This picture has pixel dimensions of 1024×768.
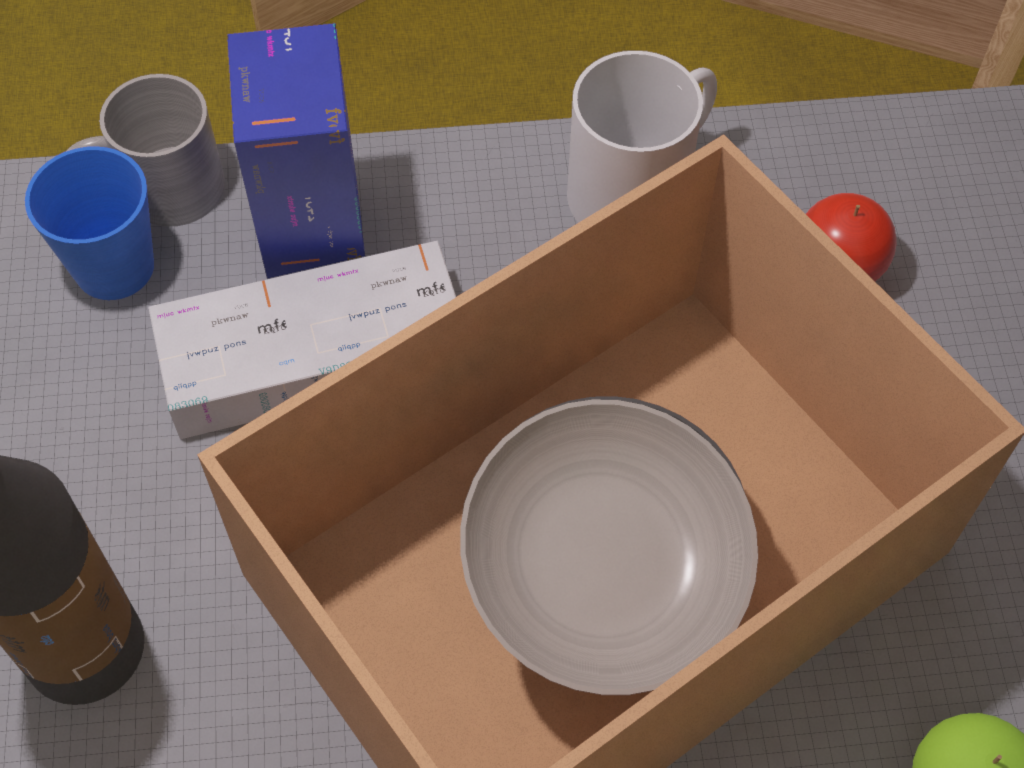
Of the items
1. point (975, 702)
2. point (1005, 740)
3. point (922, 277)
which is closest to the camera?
point (1005, 740)

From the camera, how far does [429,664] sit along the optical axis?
0.949 metres

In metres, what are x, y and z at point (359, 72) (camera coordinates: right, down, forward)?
(-0.202, -0.413, 2.009)

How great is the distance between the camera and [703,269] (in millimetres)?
1055

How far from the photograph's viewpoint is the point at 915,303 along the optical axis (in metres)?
1.089

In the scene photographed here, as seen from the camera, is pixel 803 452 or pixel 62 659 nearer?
pixel 62 659

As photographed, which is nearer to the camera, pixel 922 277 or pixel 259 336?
pixel 259 336

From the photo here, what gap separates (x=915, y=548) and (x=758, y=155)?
376 millimetres

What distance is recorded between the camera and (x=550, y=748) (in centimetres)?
92.3

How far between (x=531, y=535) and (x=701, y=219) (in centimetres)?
24.7

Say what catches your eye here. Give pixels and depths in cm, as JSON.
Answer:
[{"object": "mug", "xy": [632, 117], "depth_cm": 112.2}]

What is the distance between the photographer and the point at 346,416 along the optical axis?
35.26 inches

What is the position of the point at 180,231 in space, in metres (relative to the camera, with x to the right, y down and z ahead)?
(-0.244, -0.112, 1.117)

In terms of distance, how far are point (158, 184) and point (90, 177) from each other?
0.153ft

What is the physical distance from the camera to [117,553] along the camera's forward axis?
989mm

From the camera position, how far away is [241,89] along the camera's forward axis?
96.7 centimetres

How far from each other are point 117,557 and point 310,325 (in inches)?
7.82

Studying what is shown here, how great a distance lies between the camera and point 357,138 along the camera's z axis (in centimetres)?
116.2
